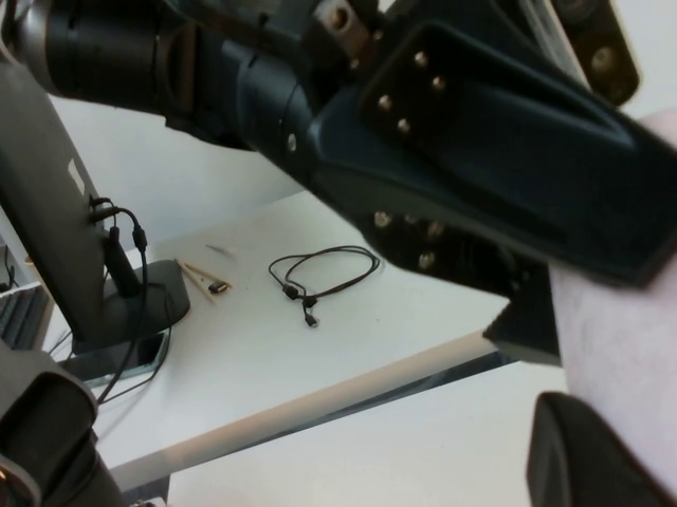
Nearer to camera: point <293, 330>, or point <651, 214>?
[A] point <651, 214>
[B] point <293, 330>
[A] point <651, 214>
Checking: how far is point <651, 214> from point <370, 118>?
[A] 172 mm
[B] 36 mm
[C] 60 mm
[D] 102 mm
[C] 60 mm
What is the distance between the camera and point <351, 467>?
[A] 537 mm
[B] 960 mm
[A] 537 mm
Please estimate how far point <293, 330> lies from point <270, 284>.
[A] 68 mm
[B] 37 mm
[C] 128 mm
[D] 240 mm
[C] 128 mm
Depth reading at point <370, 118>?
[A] 65 mm
[B] 142 mm
[B] 142 mm
